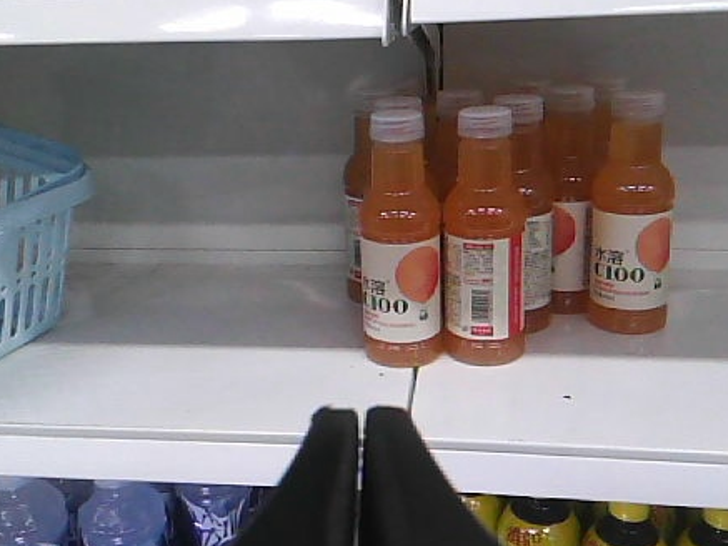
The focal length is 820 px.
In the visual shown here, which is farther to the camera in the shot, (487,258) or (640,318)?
(640,318)

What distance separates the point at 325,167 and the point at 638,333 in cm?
35.1

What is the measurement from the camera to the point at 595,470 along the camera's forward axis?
526 millimetres

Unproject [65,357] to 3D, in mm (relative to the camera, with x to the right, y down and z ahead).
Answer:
(-250, 71, 693)

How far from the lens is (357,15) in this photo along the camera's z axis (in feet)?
1.463

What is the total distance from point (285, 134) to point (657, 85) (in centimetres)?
36.3

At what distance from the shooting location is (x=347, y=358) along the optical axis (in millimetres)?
669

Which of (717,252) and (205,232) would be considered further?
(205,232)

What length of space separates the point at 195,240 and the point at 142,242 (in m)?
0.061

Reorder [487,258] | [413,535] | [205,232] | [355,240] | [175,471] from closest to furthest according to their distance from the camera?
[413,535]
[175,471]
[487,258]
[355,240]
[205,232]

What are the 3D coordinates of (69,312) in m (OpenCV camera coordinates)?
(-0.281, 0.037, 0.787)

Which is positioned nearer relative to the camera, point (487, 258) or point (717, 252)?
point (487, 258)

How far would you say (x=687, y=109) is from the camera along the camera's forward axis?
2.555ft

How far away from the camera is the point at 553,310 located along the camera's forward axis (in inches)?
28.56

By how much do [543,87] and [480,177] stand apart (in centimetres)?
16.3

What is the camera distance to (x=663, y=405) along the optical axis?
1.887ft

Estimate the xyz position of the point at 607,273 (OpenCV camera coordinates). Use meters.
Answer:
(0.199, 0.001, 0.677)

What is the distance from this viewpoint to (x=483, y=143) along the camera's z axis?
597 mm

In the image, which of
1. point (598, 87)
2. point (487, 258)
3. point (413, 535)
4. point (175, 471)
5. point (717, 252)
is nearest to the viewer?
point (413, 535)

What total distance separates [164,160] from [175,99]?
67mm

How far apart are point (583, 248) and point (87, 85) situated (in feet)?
1.727

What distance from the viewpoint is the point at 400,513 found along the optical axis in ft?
0.285

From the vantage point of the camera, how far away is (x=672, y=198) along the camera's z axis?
2.144ft
